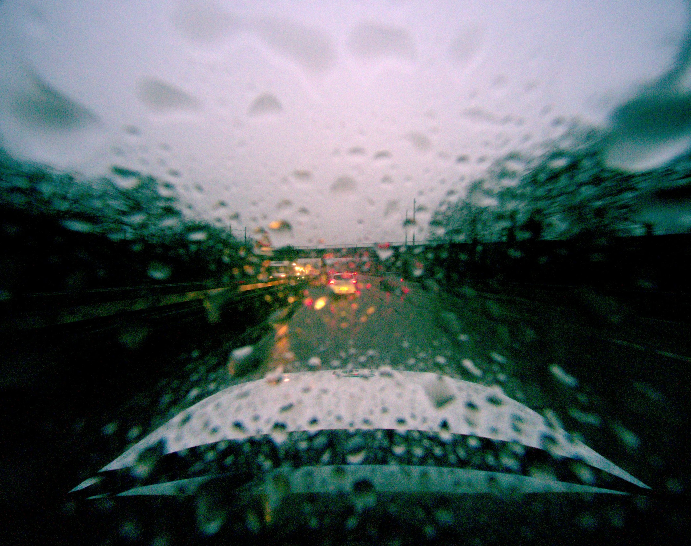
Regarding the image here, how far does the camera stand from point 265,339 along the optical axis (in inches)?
238

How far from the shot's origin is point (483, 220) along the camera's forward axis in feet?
88.3

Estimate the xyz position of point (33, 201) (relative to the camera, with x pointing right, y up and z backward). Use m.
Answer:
(-21.44, 4.70, -17.51)

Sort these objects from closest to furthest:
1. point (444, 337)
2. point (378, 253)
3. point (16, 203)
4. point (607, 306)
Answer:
1. point (444, 337)
2. point (607, 306)
3. point (16, 203)
4. point (378, 253)

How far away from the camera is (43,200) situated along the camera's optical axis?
18118mm

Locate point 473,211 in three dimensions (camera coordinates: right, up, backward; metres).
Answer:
(12.46, 5.98, -26.20)

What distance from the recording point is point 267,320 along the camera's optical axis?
7.94 meters

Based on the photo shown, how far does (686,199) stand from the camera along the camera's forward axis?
1181cm

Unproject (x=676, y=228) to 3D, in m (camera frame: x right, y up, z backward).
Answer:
(14.43, 1.88, -11.43)

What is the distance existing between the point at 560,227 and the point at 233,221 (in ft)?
49.7

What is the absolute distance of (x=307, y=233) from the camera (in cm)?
1256

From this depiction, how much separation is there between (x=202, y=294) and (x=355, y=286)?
890 centimetres

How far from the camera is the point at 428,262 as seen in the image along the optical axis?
46.0 metres

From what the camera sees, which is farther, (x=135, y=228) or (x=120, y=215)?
(x=135, y=228)

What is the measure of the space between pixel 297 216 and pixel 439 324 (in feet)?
27.1

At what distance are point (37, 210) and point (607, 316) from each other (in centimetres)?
3299

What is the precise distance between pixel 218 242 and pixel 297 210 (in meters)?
3.84

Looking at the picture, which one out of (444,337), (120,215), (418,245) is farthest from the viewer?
(418,245)

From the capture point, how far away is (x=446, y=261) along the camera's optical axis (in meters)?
33.1

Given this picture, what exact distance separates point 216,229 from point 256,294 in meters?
3.34

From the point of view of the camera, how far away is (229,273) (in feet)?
38.6

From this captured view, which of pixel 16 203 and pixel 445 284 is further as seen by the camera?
pixel 445 284

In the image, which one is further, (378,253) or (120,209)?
(378,253)
